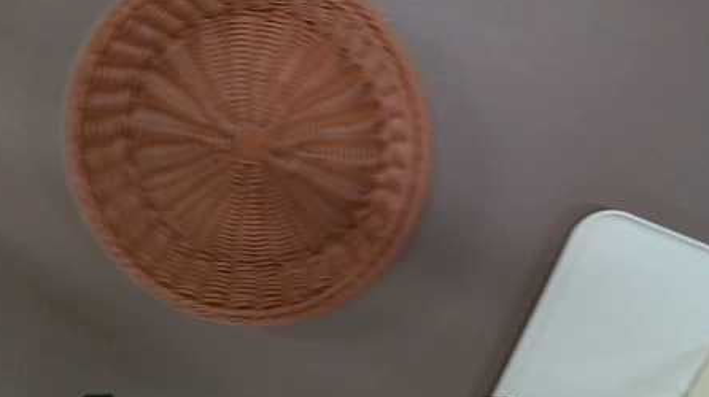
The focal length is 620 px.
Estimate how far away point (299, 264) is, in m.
0.54
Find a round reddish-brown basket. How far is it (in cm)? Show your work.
Position in the image: (247, 123)
Edges: (115, 5), (382, 271)
Size in pixels = √((382 − 115)² + (271 − 5)²) = 377 px
Real size ≈ 29.2 cm
Distance = focal length × real size ÷ size in pixels = 620 × 29.2 ÷ 377 = 48.0 cm
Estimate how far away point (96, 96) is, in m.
0.50
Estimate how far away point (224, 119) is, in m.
0.52
